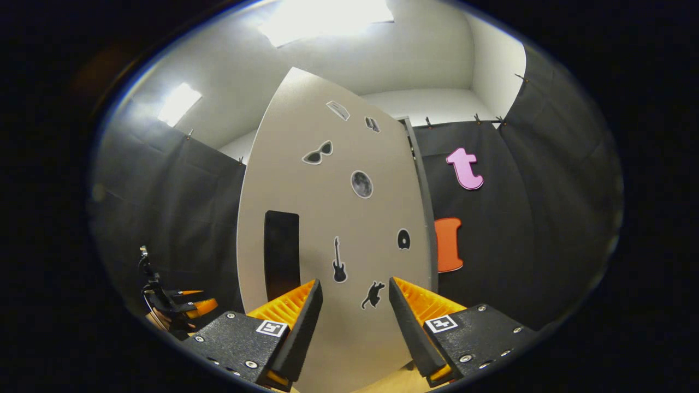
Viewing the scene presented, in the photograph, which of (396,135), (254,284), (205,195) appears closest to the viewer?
(254,284)

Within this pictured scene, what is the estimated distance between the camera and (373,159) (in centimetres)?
28.9

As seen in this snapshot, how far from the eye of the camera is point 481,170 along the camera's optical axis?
2.658ft

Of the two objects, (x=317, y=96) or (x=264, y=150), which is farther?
(x=317, y=96)

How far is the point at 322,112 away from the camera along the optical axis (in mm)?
240

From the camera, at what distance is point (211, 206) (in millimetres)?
743

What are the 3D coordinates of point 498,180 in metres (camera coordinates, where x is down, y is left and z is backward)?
(-0.132, -0.862, -0.742)

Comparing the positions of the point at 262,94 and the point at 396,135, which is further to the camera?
the point at 262,94

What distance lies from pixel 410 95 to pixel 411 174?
2.161 meters

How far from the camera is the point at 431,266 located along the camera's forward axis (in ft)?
1.035

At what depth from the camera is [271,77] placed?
136.7cm

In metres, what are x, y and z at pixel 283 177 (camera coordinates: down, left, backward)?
(-0.028, 0.069, -0.168)

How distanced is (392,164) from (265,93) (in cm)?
223.5

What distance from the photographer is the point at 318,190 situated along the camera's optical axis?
195 millimetres

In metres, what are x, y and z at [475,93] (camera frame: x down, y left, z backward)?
(-1.683, -1.720, -1.489)

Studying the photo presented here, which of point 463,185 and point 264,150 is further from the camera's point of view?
point 463,185

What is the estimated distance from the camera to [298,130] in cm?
19.8

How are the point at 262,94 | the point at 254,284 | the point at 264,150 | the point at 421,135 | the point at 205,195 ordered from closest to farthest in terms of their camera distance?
1. the point at 254,284
2. the point at 264,150
3. the point at 205,195
4. the point at 421,135
5. the point at 262,94

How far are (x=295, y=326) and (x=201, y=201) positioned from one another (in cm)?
103.0

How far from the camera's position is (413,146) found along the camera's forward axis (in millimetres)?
421

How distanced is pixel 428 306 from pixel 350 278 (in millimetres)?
123

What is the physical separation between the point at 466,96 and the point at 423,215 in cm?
242.0

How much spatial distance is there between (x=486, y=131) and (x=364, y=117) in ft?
3.696
